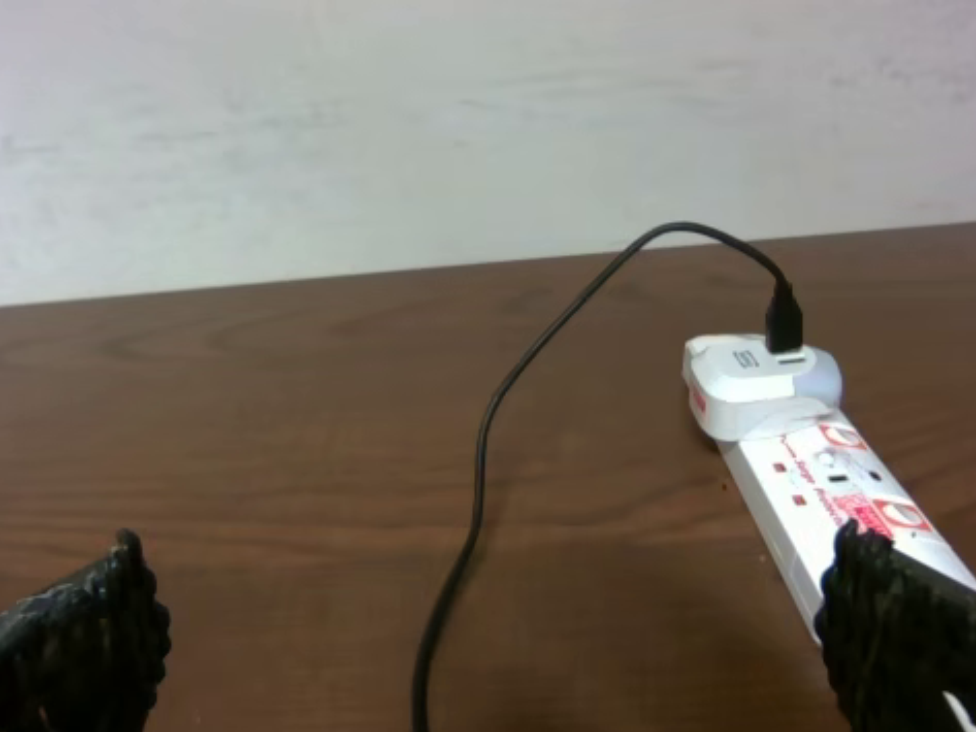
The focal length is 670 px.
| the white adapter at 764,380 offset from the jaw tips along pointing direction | 225 millimetres |
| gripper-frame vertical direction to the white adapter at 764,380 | down |
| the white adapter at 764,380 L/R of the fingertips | right |
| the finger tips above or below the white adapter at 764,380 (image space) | below |
